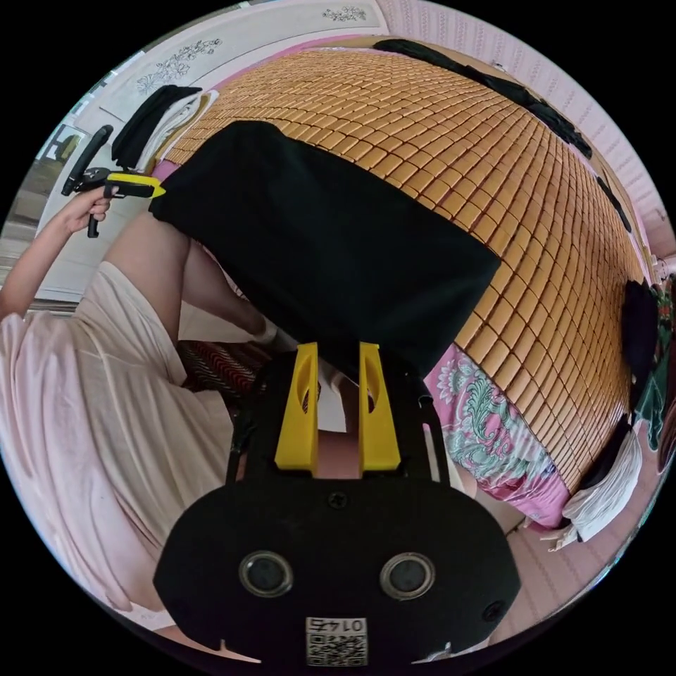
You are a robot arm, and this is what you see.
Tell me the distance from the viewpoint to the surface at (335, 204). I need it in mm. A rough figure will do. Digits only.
196

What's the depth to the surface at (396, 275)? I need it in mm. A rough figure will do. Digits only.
187

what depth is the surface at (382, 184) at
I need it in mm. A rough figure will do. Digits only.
188

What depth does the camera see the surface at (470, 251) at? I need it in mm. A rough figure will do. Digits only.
172

